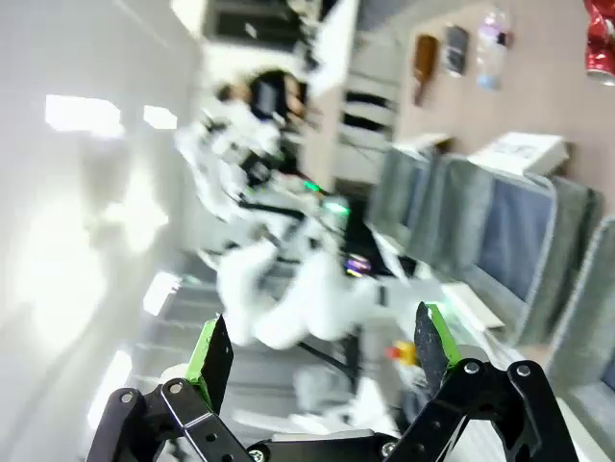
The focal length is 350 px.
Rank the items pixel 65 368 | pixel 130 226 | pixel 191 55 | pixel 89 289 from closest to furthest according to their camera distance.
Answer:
pixel 65 368, pixel 89 289, pixel 130 226, pixel 191 55

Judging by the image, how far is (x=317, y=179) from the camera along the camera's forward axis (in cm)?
198.8

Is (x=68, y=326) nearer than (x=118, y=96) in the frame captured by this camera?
Yes

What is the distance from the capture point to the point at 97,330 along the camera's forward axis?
248.5 cm

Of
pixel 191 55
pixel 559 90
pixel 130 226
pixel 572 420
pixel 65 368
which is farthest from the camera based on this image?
pixel 191 55

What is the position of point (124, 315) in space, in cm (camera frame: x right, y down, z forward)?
(-190.6, 78.9, 313.5)

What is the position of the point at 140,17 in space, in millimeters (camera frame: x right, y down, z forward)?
(-1723, -2201, 2718)

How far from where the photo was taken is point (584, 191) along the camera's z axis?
0.325m

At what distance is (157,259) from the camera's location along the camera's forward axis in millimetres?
4292

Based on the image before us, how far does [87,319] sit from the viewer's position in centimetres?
232.8

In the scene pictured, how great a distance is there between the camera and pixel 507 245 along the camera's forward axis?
49.6 centimetres

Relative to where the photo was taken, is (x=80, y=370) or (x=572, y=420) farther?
(x=80, y=370)

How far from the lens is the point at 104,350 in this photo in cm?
259.1

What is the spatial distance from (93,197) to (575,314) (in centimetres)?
300.2

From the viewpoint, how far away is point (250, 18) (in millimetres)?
4829

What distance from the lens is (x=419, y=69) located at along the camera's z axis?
733 mm

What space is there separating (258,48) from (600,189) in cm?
556.9

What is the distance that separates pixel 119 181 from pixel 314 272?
2.840m

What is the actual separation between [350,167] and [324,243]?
1.478 feet

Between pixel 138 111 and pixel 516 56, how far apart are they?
3.625 m

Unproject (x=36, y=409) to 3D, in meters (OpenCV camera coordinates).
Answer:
(-1.691, 1.052, 1.455)

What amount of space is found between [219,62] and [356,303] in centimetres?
525.2

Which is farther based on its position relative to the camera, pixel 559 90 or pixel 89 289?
pixel 89 289
